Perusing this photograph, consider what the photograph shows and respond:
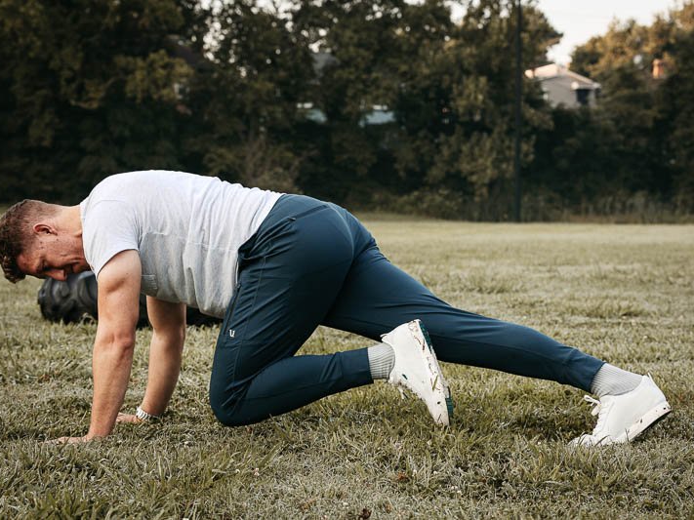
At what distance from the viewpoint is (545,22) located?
3292 centimetres

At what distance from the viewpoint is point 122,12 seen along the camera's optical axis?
28281mm

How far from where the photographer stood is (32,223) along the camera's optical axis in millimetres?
2768

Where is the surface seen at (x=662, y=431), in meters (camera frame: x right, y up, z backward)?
(1.23, -0.67, -3.04)

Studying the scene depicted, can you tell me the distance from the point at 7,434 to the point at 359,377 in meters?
1.41

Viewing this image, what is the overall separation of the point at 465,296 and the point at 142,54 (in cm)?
2509

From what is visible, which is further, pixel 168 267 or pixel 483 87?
pixel 483 87

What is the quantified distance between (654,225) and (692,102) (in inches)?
450

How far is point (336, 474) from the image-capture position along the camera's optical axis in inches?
102

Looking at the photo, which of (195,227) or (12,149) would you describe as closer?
(195,227)

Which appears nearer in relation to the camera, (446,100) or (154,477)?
(154,477)

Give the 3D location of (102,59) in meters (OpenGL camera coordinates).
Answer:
(-8.93, 7.33, -28.44)

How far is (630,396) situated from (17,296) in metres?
5.85

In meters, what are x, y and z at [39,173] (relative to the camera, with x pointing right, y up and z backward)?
(-11.38, 3.22, -28.89)

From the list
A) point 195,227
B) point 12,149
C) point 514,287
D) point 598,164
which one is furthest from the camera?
point 598,164

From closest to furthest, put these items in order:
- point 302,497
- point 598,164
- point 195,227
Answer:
1. point 302,497
2. point 195,227
3. point 598,164

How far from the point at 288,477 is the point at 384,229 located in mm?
18478

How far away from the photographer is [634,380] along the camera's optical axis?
9.59 ft

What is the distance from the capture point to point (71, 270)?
9.50 feet

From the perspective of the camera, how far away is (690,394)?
3598mm

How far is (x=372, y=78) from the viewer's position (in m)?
32.1

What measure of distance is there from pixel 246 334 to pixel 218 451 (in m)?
0.43

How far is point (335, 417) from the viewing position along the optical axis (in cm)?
325
